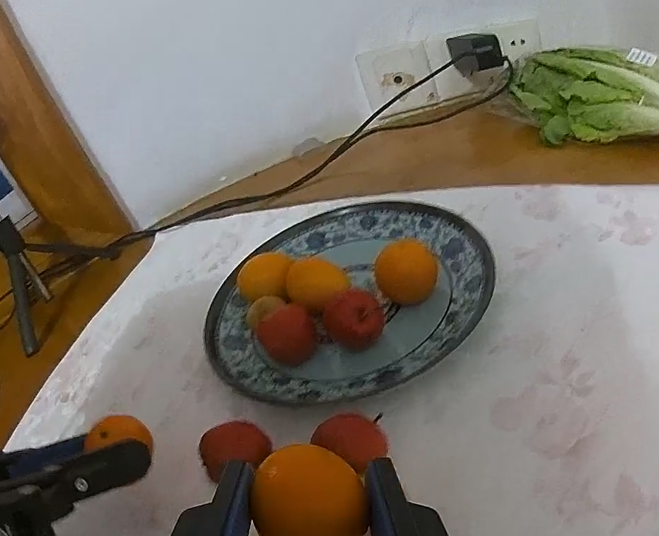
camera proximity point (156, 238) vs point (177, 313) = Point (177, 313).
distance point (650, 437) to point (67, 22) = 60.4 cm.
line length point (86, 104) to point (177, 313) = 30.5 cm.
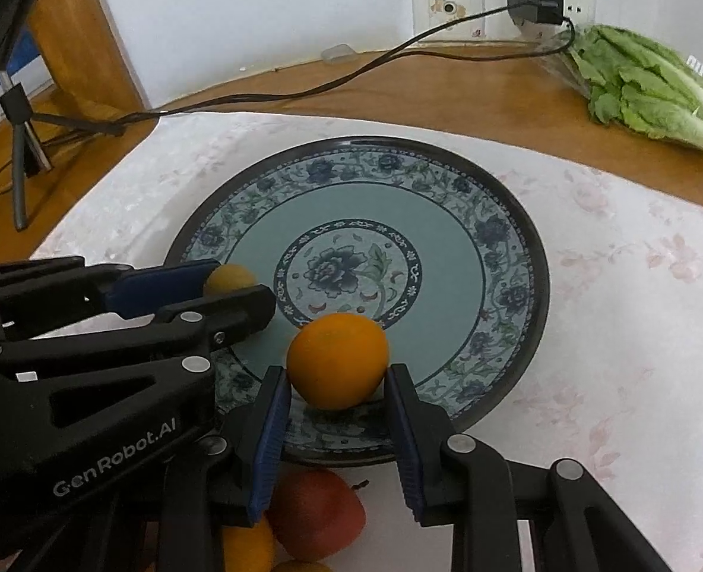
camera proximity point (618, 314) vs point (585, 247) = Point (618, 314).
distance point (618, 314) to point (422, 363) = 10.1 cm.
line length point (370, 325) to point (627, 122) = 30.9 cm.
